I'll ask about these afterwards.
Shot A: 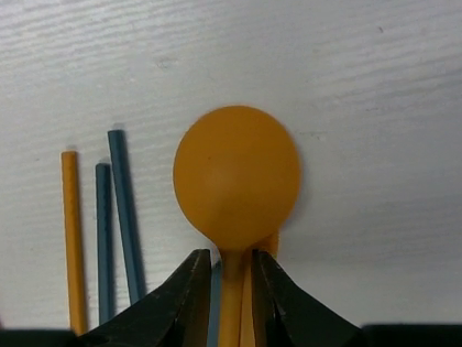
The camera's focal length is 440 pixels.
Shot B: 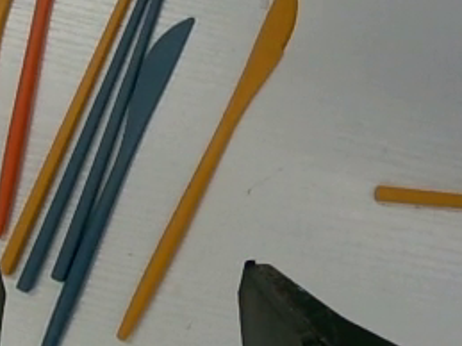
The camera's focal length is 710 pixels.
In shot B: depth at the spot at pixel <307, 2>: 33.4cm.
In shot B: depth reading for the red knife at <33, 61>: 33.1cm.
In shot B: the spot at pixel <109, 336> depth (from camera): 33.0cm.
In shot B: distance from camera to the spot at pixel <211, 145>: 32.9cm.
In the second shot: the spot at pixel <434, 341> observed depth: 32.9cm.
